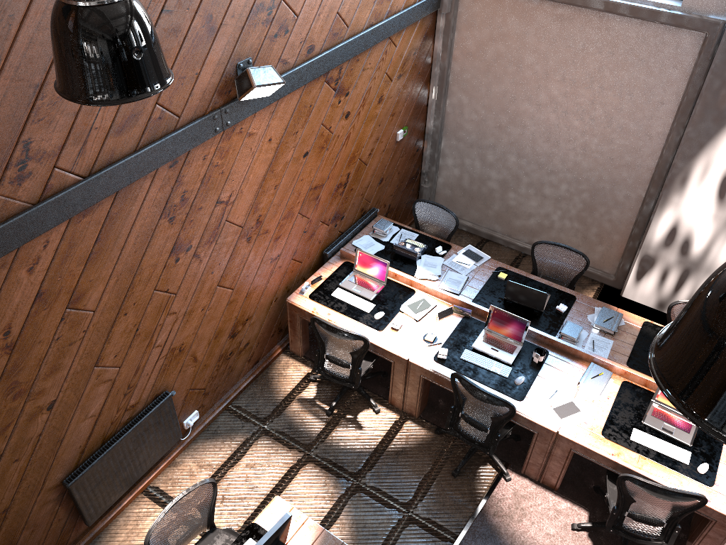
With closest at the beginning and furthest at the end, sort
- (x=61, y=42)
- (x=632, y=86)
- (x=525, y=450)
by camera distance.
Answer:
(x=61, y=42), (x=525, y=450), (x=632, y=86)

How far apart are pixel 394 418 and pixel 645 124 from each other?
3.86 meters

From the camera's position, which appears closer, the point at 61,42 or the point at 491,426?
the point at 61,42

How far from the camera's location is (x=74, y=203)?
366 centimetres

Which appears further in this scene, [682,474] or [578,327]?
[578,327]

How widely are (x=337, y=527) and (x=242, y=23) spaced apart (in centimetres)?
393

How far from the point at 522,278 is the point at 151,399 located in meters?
3.73

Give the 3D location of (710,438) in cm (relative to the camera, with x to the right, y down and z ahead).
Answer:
(276, 132, 500)

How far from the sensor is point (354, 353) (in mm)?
5520

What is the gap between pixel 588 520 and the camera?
523 centimetres

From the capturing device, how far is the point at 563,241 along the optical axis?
761 centimetres

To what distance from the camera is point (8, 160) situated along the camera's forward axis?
3273 mm

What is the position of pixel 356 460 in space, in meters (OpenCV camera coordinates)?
(-0.05, 1.68, 5.61)

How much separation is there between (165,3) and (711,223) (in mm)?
5328

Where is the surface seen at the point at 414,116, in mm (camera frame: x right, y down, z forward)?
(597, -1815, 7301)

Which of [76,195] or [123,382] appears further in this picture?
[123,382]

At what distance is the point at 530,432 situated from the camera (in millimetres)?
5880

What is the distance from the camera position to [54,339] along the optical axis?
13.1 ft

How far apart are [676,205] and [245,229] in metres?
4.24

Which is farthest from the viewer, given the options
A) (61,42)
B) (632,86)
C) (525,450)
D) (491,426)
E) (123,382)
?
(632,86)

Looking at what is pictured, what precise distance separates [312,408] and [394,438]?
845 millimetres

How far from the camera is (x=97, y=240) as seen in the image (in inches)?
157

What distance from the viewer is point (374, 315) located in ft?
19.5
